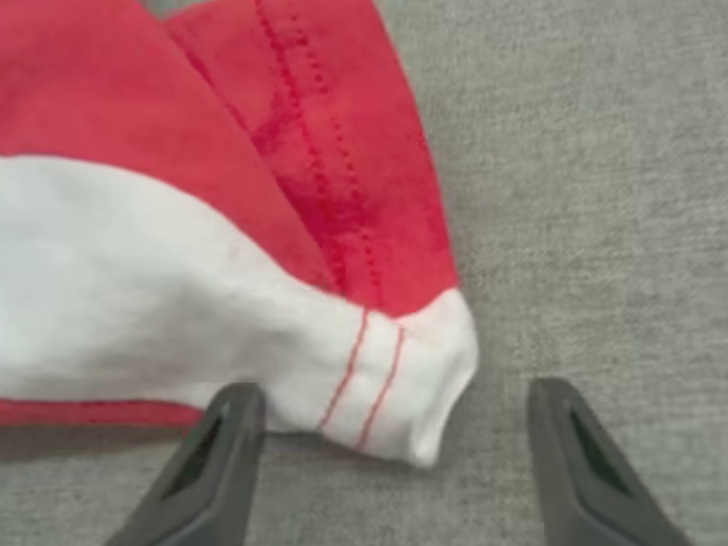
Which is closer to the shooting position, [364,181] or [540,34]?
[364,181]

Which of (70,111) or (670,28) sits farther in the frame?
(670,28)

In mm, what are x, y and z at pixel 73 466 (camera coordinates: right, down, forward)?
(-50, 33, 121)

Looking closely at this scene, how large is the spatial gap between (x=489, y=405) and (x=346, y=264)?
3.1 centimetres

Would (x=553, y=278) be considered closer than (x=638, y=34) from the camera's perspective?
Yes

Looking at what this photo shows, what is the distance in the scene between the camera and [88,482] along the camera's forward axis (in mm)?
118

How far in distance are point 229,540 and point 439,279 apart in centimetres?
5.0

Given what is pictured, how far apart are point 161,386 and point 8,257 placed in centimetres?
3.0

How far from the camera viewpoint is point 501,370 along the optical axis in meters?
0.109

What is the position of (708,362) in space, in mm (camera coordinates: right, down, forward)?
(49, 13, 101)

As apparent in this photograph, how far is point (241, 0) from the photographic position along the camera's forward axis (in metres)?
0.127

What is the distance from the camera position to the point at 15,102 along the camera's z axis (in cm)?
11.9

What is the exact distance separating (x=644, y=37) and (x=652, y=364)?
74mm

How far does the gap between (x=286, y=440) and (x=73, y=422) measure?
35mm

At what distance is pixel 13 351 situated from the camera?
105mm

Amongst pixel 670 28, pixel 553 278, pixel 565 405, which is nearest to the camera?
pixel 565 405

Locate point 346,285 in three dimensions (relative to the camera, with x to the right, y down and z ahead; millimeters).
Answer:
(-3, 2, 113)

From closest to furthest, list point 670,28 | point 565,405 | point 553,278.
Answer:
point 565,405, point 553,278, point 670,28

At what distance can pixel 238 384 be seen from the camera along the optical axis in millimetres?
103

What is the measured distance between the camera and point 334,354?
0.096m

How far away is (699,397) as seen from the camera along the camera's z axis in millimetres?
98

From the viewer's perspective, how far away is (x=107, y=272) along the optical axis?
102 millimetres

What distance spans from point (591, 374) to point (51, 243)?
0.266 feet
